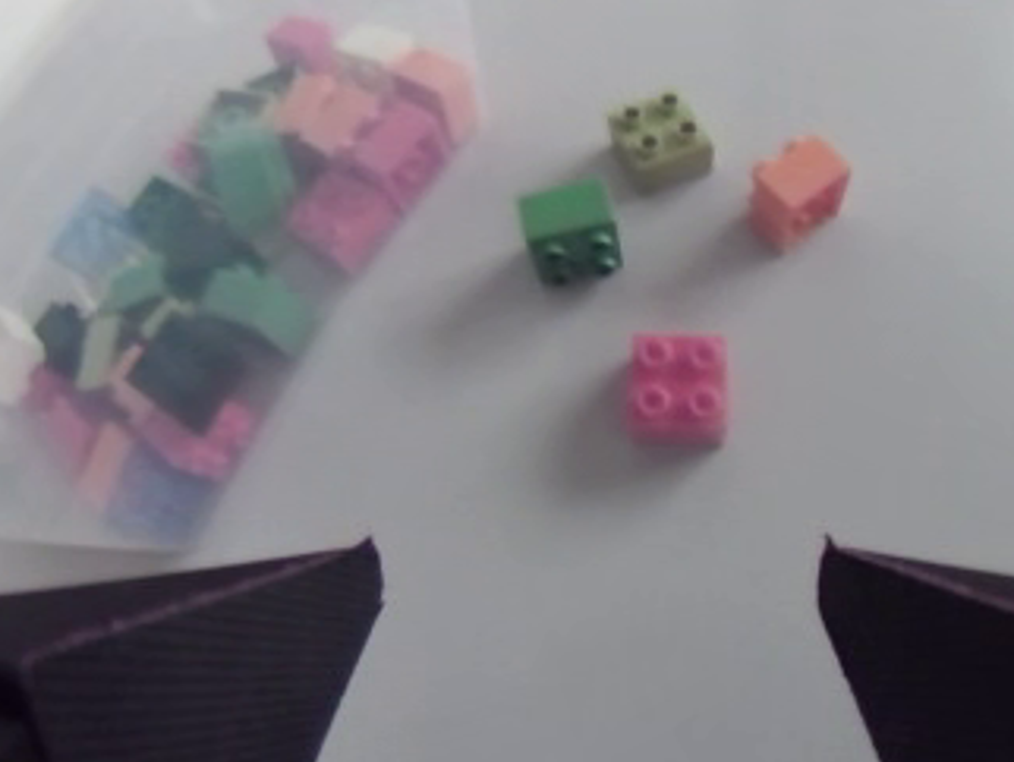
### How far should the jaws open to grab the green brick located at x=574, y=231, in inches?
The green brick located at x=574, y=231: about 1.2 in.

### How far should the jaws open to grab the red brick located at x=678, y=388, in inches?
The red brick located at x=678, y=388: about 1.3 in.

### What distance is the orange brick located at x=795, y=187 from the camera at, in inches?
9.2 in, roughly.

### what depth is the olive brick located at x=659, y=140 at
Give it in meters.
Estimated at 0.255 m.

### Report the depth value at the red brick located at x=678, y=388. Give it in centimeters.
Approximately 22.5 cm.

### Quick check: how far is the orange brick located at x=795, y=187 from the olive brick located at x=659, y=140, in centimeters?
~5.5 cm

